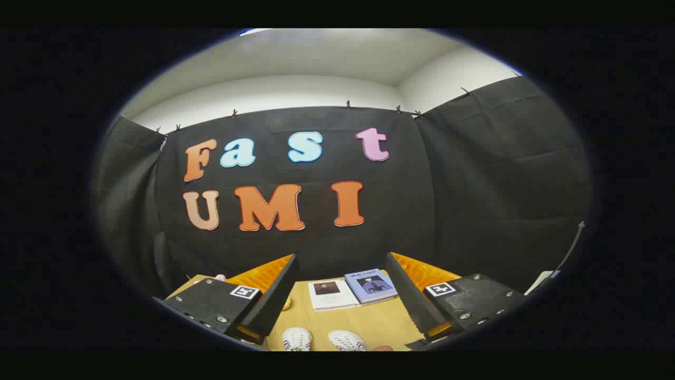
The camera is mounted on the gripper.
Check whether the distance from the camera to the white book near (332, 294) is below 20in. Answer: No
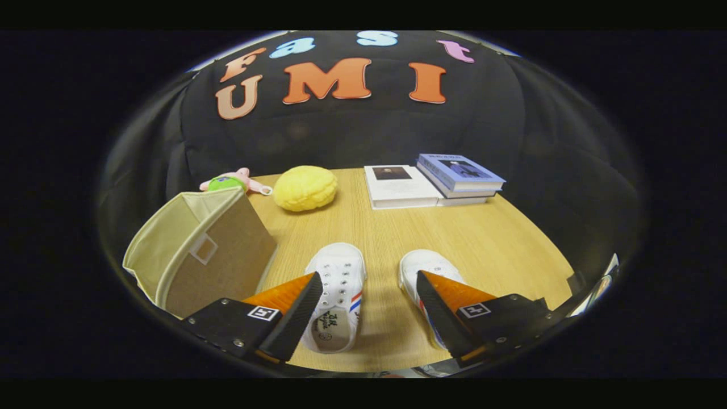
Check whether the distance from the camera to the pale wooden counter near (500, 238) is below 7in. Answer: No
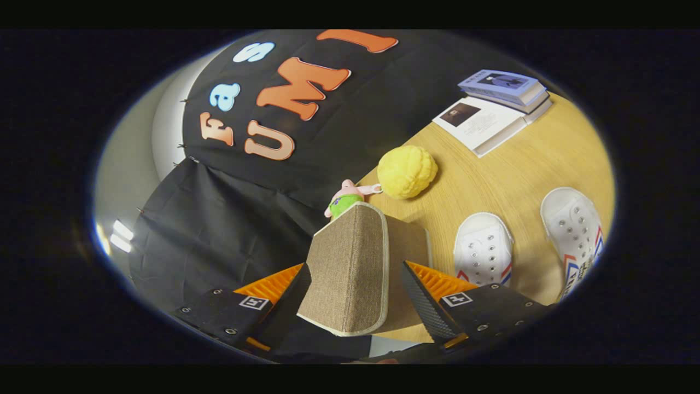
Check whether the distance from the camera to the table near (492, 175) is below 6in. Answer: No
